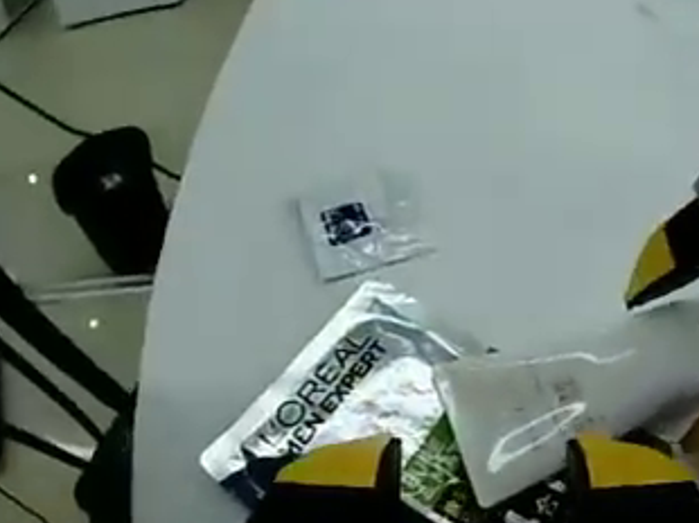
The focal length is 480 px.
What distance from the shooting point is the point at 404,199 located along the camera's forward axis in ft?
0.84

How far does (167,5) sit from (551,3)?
2404mm

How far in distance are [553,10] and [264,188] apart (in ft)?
1.17

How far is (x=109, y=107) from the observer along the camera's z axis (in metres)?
1.65

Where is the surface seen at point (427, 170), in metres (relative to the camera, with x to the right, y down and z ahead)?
(0.044, -0.052, 0.268)

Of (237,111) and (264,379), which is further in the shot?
(237,111)

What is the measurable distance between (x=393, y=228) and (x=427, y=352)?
71mm

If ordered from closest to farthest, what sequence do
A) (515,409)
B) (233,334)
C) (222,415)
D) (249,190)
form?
(515,409), (222,415), (233,334), (249,190)

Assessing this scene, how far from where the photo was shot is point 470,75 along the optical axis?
0.33m

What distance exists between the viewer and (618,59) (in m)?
0.34

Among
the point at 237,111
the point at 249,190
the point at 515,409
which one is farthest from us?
the point at 237,111

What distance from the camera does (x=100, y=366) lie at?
1.07 metres

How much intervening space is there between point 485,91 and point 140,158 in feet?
3.26

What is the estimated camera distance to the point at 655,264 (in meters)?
0.17

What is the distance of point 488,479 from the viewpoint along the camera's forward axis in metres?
0.16

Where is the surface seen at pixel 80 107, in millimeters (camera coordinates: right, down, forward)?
(-1159, -579, 1675)

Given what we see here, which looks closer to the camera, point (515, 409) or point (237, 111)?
point (515, 409)

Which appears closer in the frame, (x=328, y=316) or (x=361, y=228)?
(x=328, y=316)

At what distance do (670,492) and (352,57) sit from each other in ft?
1.16

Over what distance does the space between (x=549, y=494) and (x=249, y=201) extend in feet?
0.68

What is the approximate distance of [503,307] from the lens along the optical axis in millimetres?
211

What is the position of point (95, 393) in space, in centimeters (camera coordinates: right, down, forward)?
(-31.7, 16.0, 50.6)

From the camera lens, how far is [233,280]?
233 mm
